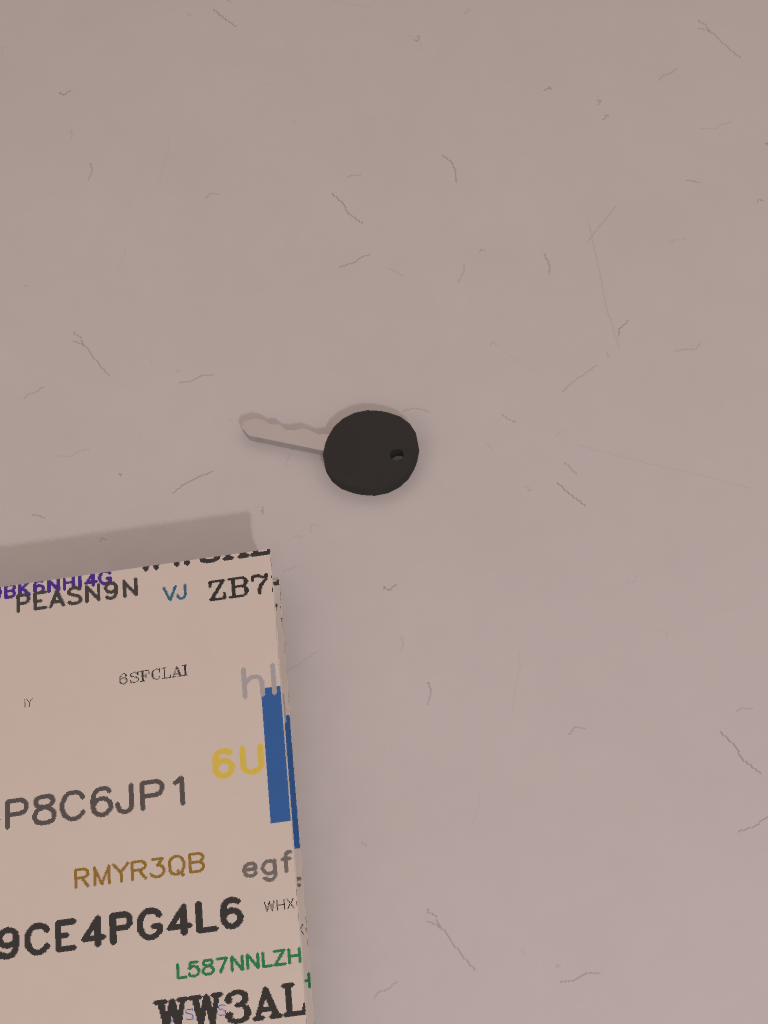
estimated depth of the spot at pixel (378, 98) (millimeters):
820
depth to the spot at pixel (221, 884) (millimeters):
658
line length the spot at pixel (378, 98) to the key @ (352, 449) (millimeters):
137
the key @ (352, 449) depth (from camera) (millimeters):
743
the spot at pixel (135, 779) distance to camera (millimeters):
678
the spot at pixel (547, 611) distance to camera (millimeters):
710
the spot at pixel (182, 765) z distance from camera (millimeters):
678
